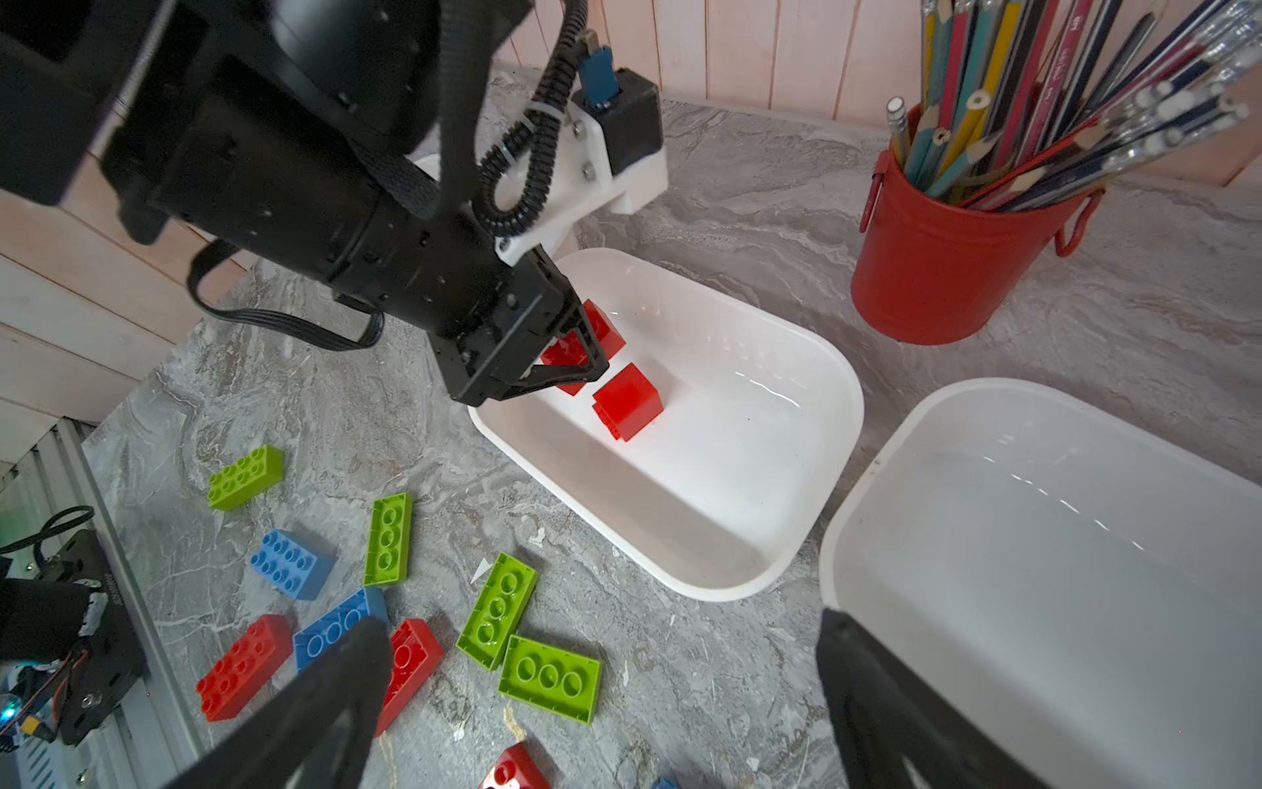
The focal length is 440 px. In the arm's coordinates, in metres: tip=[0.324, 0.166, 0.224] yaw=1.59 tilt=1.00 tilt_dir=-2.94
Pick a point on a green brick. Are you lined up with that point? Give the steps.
Green brick: pixel (510, 582)
Where the gripper would land, going straight down: (702, 651)
Offset right in the picture ≈ -0.132 m
Offset up in the picture ≈ 0.040 m
Picture right, in the arm's axes = (cos(yaw), sin(yaw)) = (cos(1.59), sin(1.59)) = (-0.019, 1.000)
Picture up, in the arm's axes = (-sin(yaw), cos(yaw)) = (-1.000, -0.019)
Move = offset right · picture right + offset up · picture up = -0.132 · (-0.019, 1.000) + 0.040 · (-1.000, -0.019) = (-0.037, -0.133) m
New position = tip + move = (0.324, 0.166) + (-0.037, -0.133) = (0.287, 0.033) m
Distance to move = √((-0.037)² + (-0.133)²) = 0.138 m
Lined up (within 0.02 m)? 0.138 ≥ 0.02, so no
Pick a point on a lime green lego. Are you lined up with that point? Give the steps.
Lime green lego: pixel (392, 511)
Where the gripper would land, going straight down: (702, 651)
Offset right in the picture ≈ -0.244 m
Offset up in the picture ≈ 0.095 m
Picture right, in the arm's axes = (cos(yaw), sin(yaw)) = (cos(1.59), sin(1.59)) = (-0.019, 1.000)
Picture up, in the arm's axes = (-sin(yaw), cos(yaw)) = (-1.000, -0.019)
Move = offset right · picture right + offset up · picture up = -0.244 · (-0.019, 1.000) + 0.095 · (-1.000, -0.019) = (-0.090, -0.246) m
New position = tip + move = (0.324, 0.166) + (-0.090, -0.246) = (0.234, -0.080) m
Distance to move = √((-0.090)² + (-0.246)²) = 0.262 m
Lined up (within 0.02 m)? 0.262 ≥ 0.02, so no
